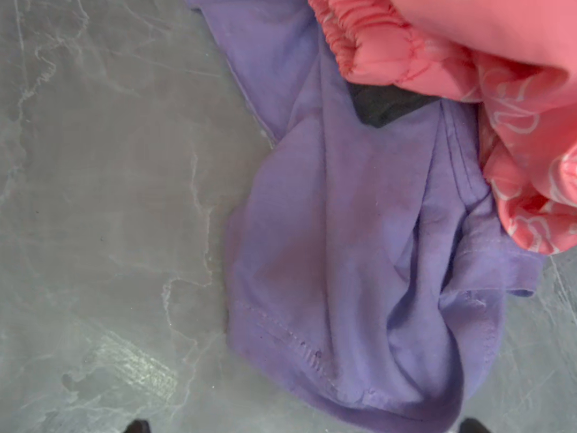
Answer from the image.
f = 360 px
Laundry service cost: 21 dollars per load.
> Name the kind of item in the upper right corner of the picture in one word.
Clothing
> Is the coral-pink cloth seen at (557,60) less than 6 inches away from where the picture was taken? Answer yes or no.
yes
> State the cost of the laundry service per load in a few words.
21 dollars per load
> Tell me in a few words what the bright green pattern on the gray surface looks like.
Not green; pale, vein-like lines.
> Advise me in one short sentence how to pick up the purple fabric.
Pinch a raised fold firmly and lift it slowly so it doesn't drag the other fabric along.
